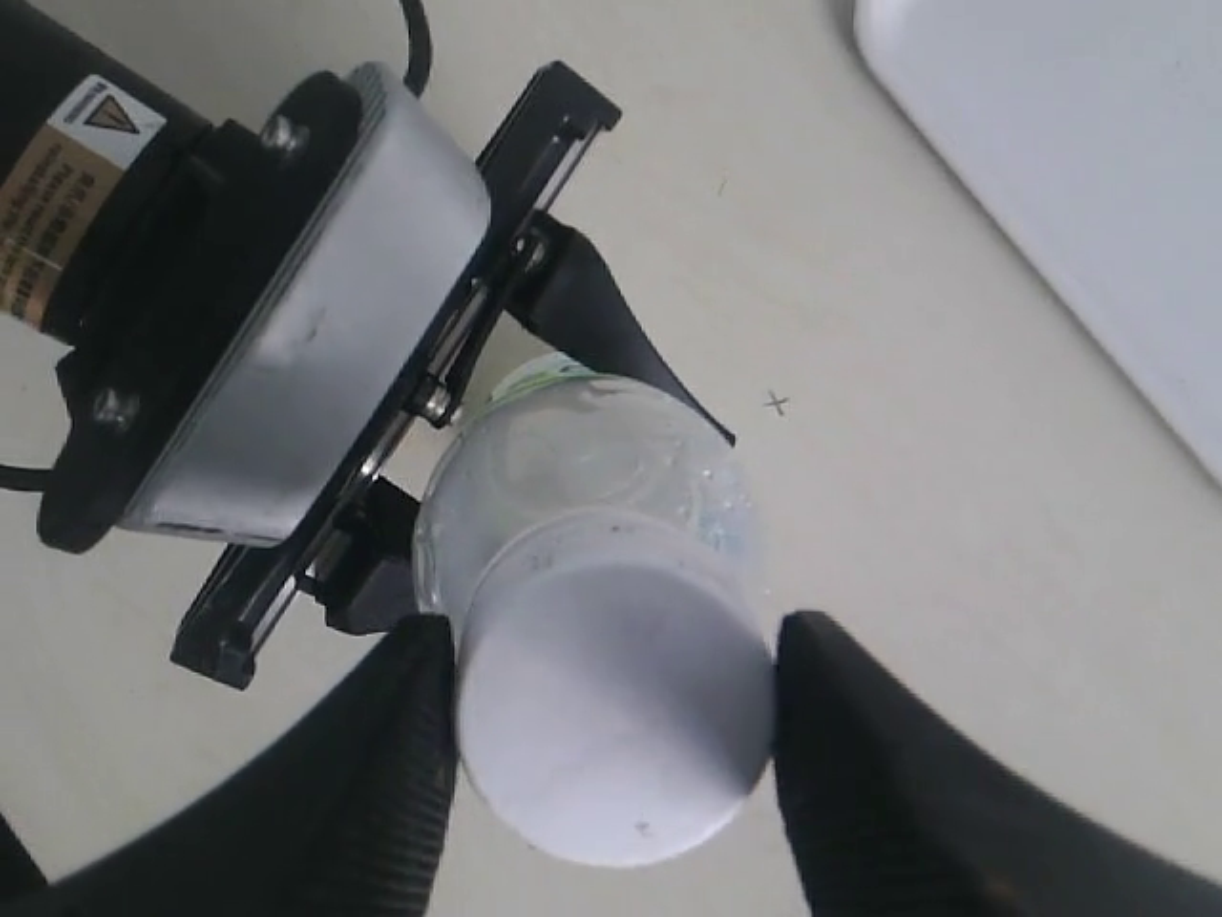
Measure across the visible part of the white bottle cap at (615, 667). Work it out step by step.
Real size: about 4.4 cm
Endpoints: (615, 511), (615, 866)
Size in pixels = 866 - 511 = 355 px
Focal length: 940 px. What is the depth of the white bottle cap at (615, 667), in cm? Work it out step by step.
Depth = focal length * real size / size in pixels = 940 * 4.4 / 355 = 11.7 cm
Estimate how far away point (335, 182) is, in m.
0.13
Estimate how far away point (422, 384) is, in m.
0.20
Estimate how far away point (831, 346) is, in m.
0.35
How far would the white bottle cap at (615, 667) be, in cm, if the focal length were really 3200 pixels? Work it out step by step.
Depth = focal length * real size / size in pixels = 3200 * 4.4 / 355 = 39.7 cm
